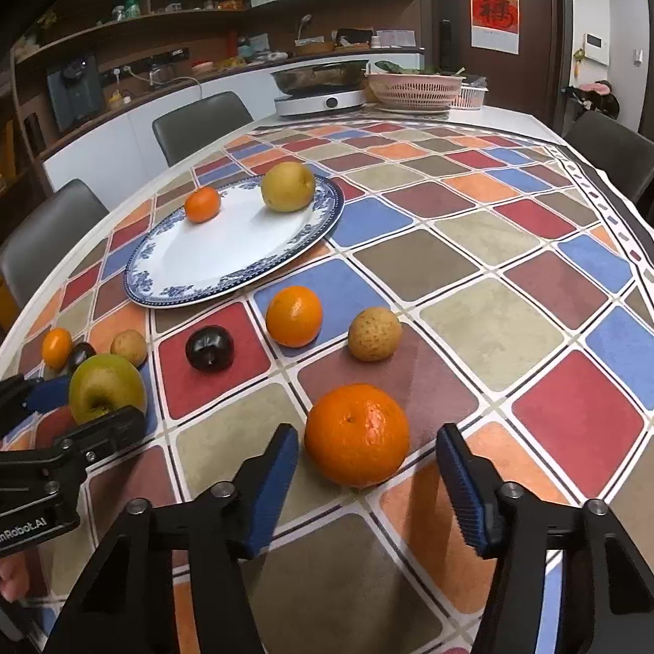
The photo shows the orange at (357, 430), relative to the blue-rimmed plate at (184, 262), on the right.
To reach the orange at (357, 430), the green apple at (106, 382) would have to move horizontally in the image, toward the right.
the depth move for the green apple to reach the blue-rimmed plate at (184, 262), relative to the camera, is farther
